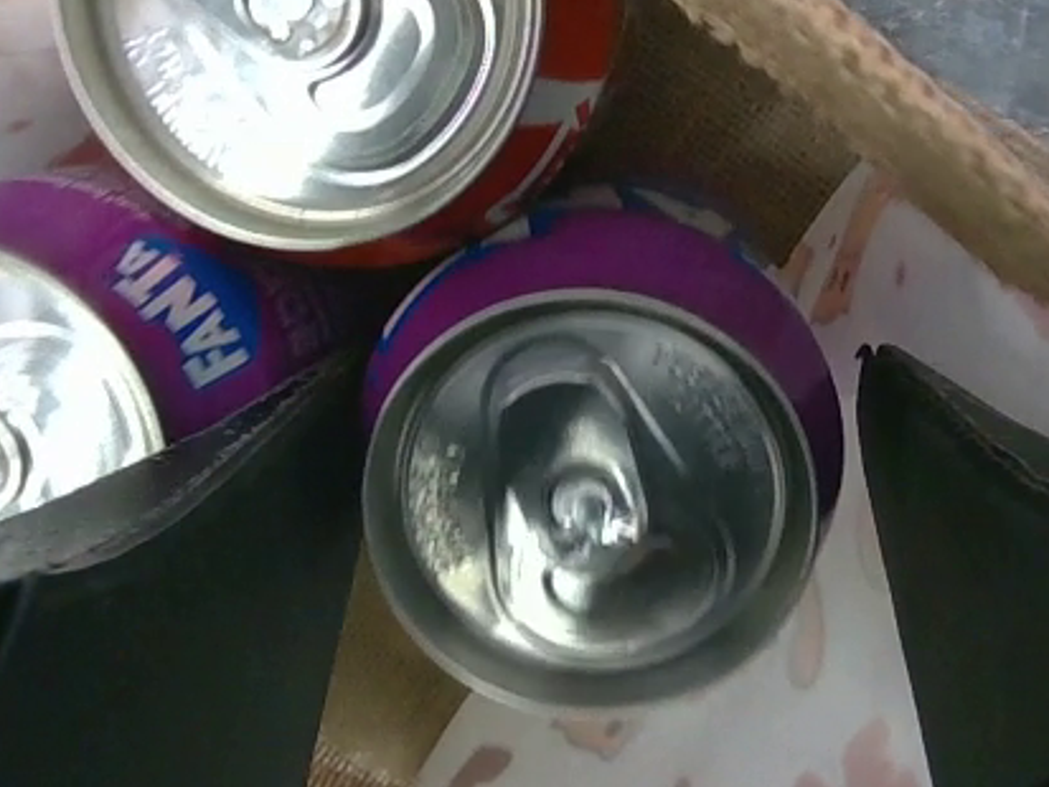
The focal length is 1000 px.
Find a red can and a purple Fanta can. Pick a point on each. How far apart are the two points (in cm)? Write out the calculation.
Red can: at (336, 29), depth ≈ 10.4 cm
Purple Fanta can: at (603, 486), depth ≈ 11.4 cm
Offset across the image ≈ 5.7 cm
Depth offset = 11.4 − 10.4 = 1.0 cm
Total distance = √(offset across the image² + depth offset²) = √(5.7² + 1.0²) = 5.8 cm
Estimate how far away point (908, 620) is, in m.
0.124
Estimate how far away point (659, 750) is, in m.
0.170
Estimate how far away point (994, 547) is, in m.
0.097
